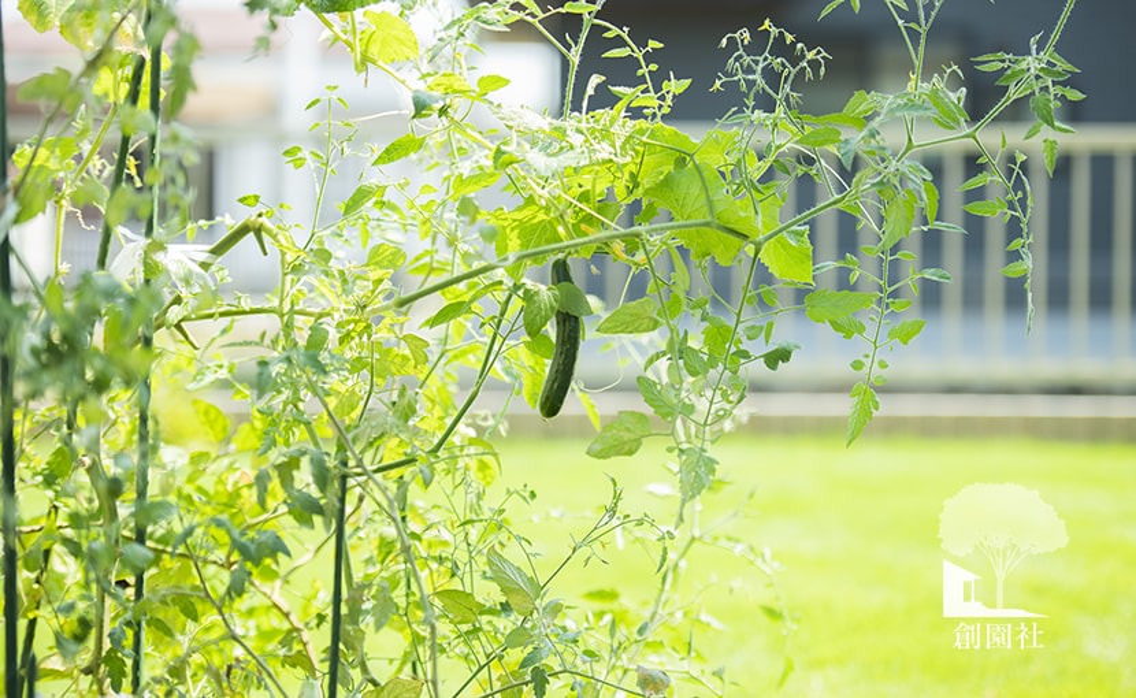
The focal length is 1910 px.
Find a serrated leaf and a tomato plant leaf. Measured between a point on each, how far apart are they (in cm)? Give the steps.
Serrated leaf: pixel (695, 207), depth ≈ 228.4 cm
Tomato plant leaf: pixel (633, 318), depth ≈ 236.5 cm
Difference in the image plane ≈ 15.0 cm
Depth difference = 236.5 − 228.4 = 8.1 cm
Distance = √(difference in the image plane² + depth difference²) = √(15.0² + 8.1²) = 17.0 cm
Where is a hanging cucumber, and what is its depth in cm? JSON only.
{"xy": [561, 351], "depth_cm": 235.0}
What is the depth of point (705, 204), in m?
2.28
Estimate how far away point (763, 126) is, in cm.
232.7
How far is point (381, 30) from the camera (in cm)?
233.4
